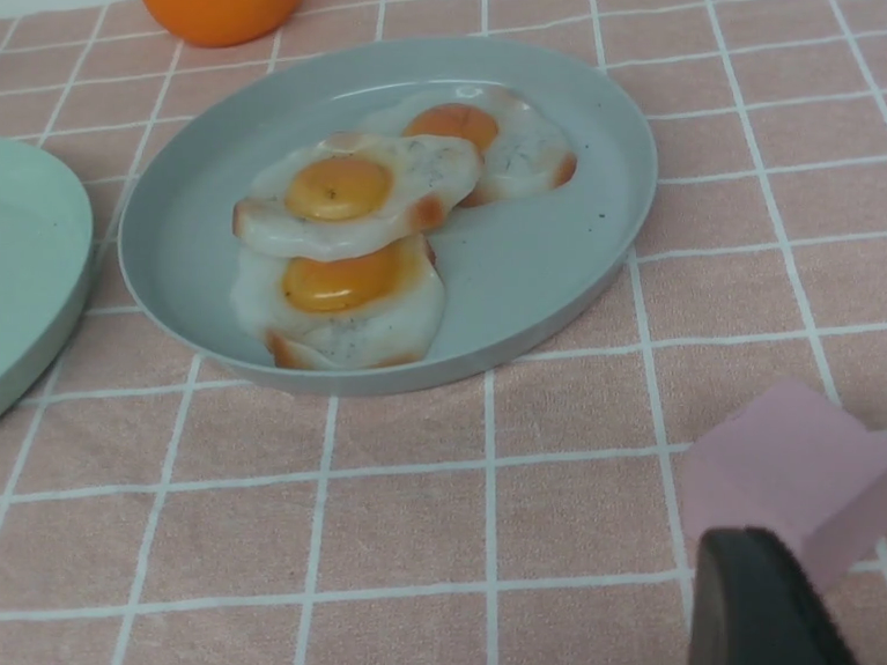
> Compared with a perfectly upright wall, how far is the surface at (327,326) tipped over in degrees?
87 deg
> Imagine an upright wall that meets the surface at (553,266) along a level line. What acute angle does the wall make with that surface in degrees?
87 deg
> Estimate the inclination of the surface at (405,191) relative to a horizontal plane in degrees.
6 deg
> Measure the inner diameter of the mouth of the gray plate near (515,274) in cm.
18 cm
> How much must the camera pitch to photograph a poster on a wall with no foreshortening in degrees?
44 deg
